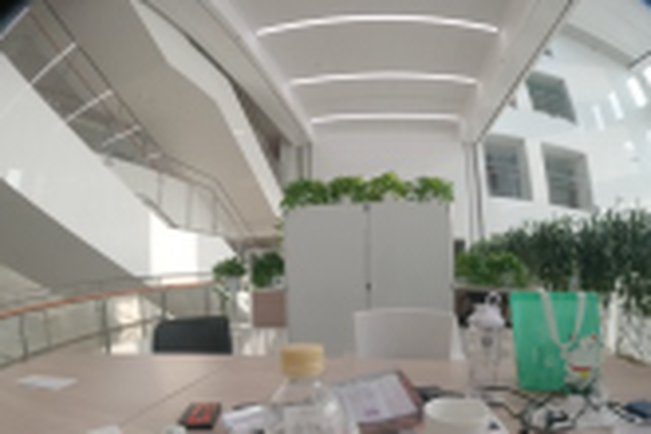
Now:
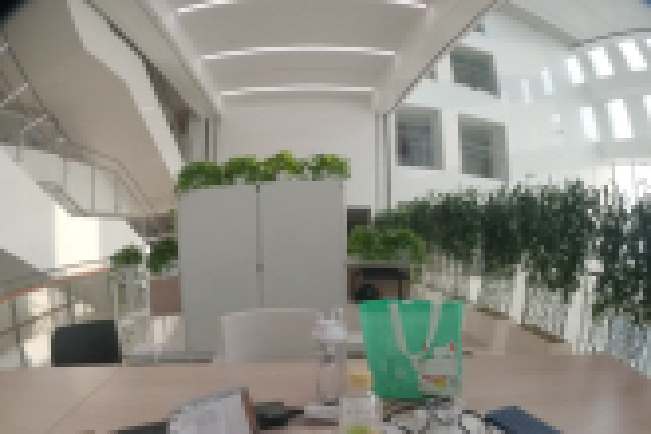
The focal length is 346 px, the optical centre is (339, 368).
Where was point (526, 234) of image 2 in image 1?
[620, 260]
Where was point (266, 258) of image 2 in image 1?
[374, 278]
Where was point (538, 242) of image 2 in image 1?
[631, 267]
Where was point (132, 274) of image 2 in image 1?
[235, 285]
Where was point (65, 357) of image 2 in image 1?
[168, 346]
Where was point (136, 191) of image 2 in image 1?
[232, 211]
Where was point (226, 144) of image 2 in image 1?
[320, 170]
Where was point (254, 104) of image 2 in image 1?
[345, 131]
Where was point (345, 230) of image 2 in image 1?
[452, 253]
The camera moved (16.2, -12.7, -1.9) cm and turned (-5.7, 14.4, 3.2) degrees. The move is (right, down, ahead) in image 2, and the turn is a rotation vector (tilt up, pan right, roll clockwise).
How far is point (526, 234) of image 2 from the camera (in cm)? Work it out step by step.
Same point in image 1: (620, 260)
Lens distortion: too large to triangulate
Depth ≈ 293.5 cm
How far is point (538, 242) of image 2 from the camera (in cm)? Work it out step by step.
Same point in image 1: (631, 267)
Lens distortion: too large to triangulate
Depth ≈ 277.6 cm
